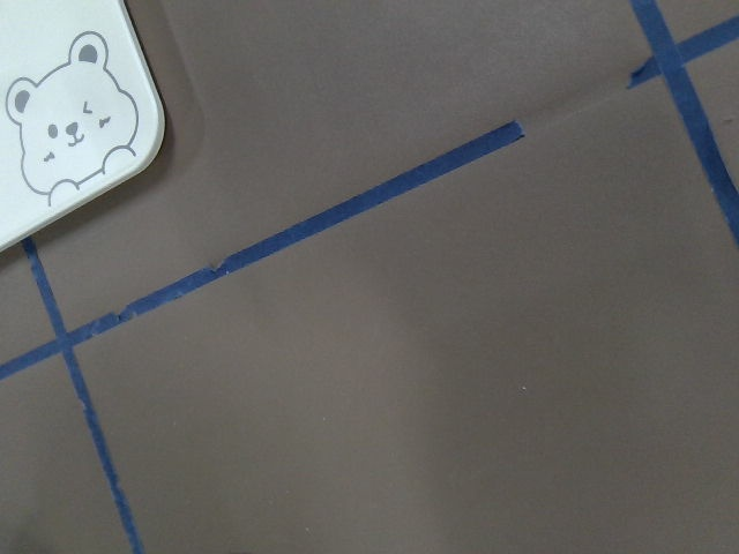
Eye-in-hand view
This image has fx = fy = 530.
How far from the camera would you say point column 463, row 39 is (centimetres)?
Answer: 27.8
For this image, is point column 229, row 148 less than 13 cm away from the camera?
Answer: no
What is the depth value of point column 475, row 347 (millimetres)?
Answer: 285
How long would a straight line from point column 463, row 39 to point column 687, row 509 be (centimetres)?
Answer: 26.0
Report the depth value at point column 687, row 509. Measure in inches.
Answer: 10.2
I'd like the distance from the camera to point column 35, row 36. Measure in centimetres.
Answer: 35.9
